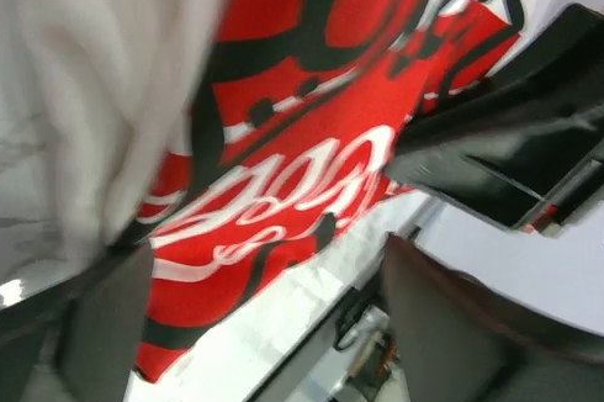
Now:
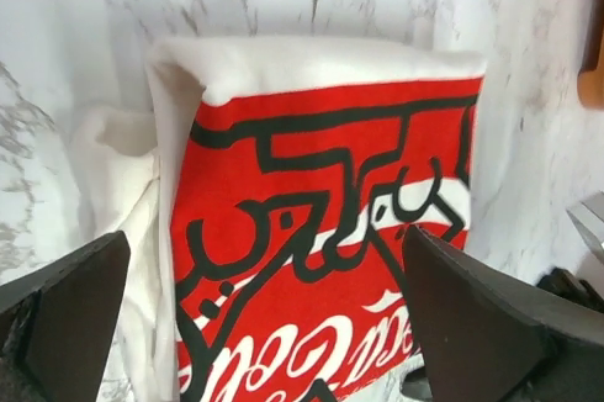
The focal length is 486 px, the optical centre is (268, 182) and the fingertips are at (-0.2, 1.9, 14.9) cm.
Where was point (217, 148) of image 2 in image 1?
out of view
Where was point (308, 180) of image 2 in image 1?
out of view
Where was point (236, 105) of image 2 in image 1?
out of view
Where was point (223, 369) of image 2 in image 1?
[219, 192]
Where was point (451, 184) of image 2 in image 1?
out of view
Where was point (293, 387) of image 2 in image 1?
[296, 223]
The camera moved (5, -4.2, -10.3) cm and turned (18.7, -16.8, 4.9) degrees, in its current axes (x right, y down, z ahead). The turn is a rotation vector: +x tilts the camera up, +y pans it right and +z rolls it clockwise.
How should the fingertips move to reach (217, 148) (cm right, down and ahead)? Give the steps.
Same point in image 1: out of view, so can't triangulate
Estimated depth ≈ 17.5 cm
Right of the camera = (x - centre x) × depth / focal length = (217 - 268) × 17.5 / 486 = -1.8 cm
Down from the camera = (y - centre y) × depth / focal length = (148 - 182) × 17.5 / 486 = -1.2 cm
From the fingertips = (right, down, depth) - fingertips = (-1.8, -1.2, 17.5) - (-0.2, 1.9, 14.9) = (-1.6, -3.1, 2.6) cm
Between the fingers? no
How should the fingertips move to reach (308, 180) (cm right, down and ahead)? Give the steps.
Same point in image 1: out of view, so can't triangulate
Estimated depth ≈ 20.8 cm
Right of the camera = (x - centre x) × depth / focal length = (308 - 268) × 20.8 / 486 = 1.7 cm
Down from the camera = (y - centre y) × depth / focal length = (180 - 182) × 20.8 / 486 = -0.1 cm
From the fingertips = (right, down, depth) - fingertips = (1.7, -0.1, 20.8) - (-0.2, 1.9, 14.9) = (1.9, -2.0, 5.9) cm
Between the fingers? no
